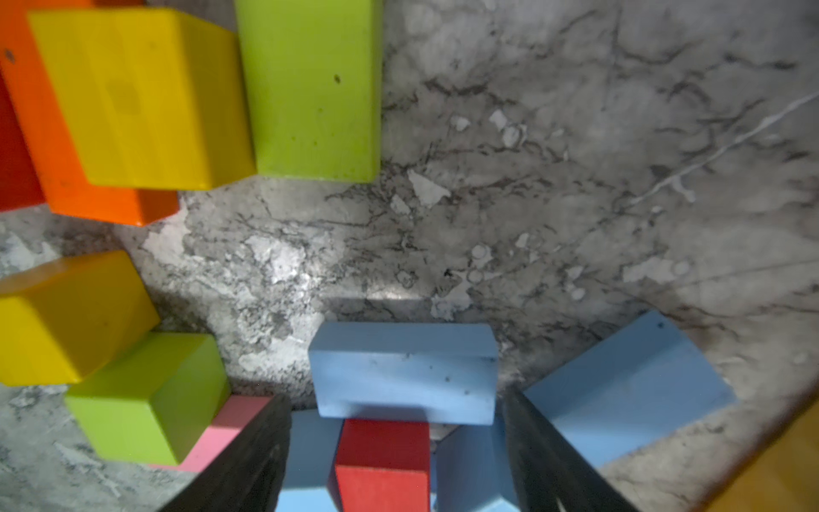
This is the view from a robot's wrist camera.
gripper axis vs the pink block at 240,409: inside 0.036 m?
no
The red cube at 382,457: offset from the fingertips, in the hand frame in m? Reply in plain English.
Estimate: 0.006 m to the left, 0.008 m down and 0.009 m back.
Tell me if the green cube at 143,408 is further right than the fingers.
no
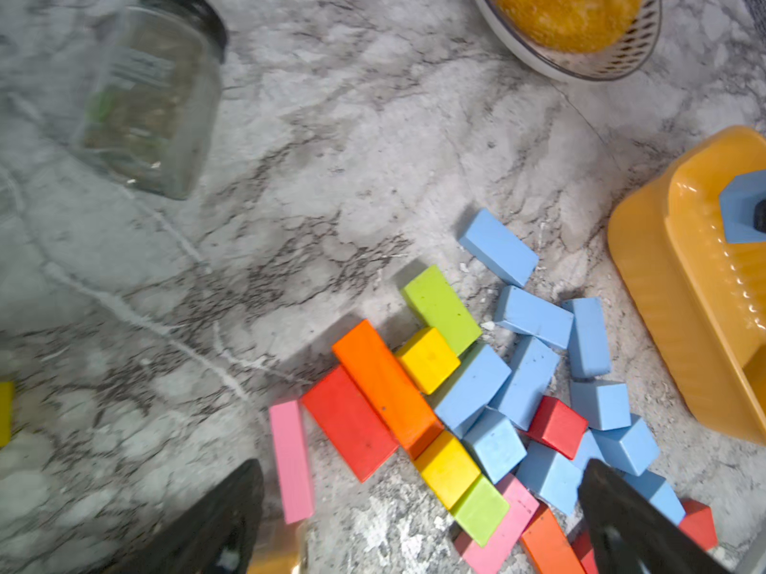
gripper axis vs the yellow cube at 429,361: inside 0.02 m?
no
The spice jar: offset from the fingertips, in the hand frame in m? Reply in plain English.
Estimate: 0.138 m to the left, 0.081 m up and 0.116 m forward.
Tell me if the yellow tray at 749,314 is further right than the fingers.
yes
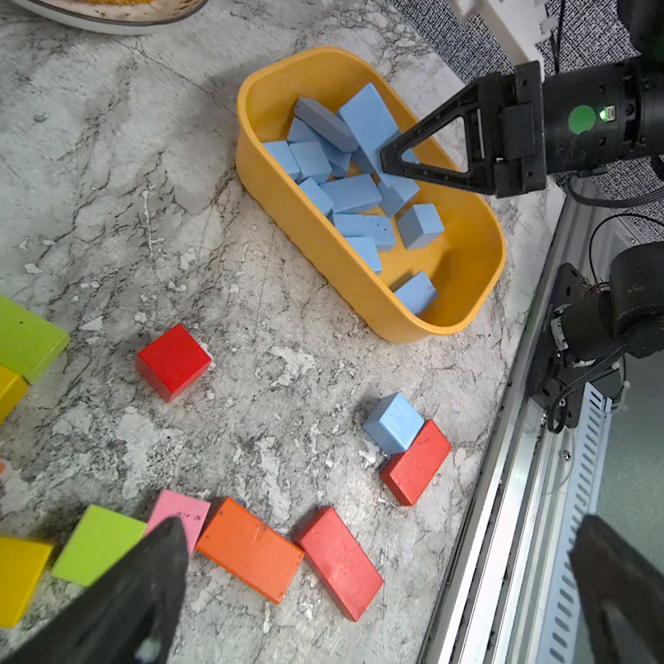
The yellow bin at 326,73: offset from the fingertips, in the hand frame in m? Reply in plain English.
Estimate: 0.041 m to the left, 0.090 m up and 0.349 m forward.
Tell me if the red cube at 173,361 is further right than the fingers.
no
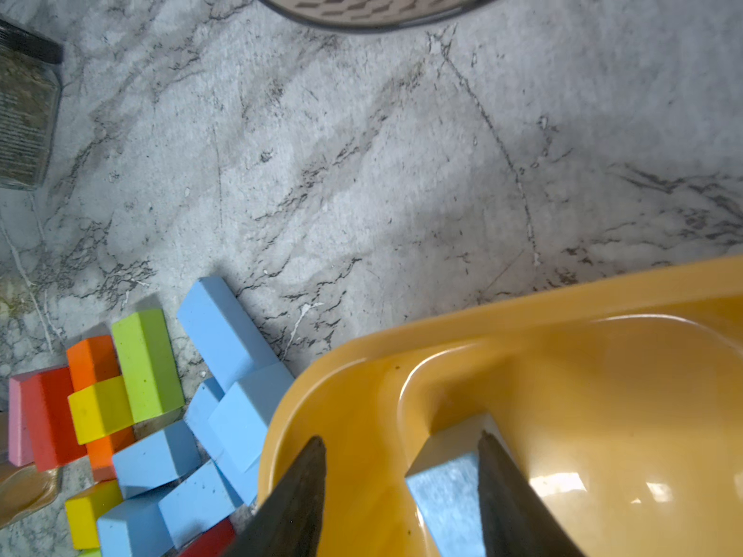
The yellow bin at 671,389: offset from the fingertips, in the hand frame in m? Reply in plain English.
Estimate: 0.087 m to the right, 0.010 m up and 0.015 m forward.
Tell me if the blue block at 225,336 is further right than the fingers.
no
